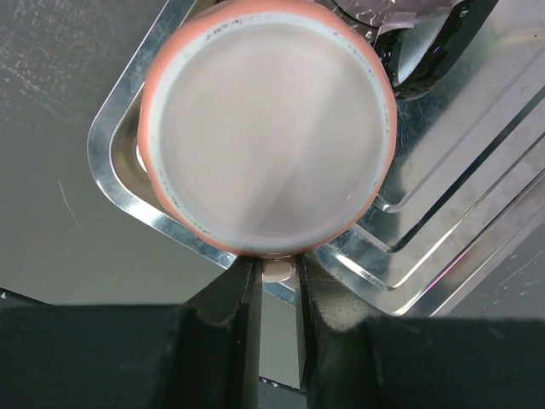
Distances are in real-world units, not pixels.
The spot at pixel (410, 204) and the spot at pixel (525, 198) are 3in apart.
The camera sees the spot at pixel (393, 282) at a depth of 9in.
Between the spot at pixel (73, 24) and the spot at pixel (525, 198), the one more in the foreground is the spot at pixel (73, 24).
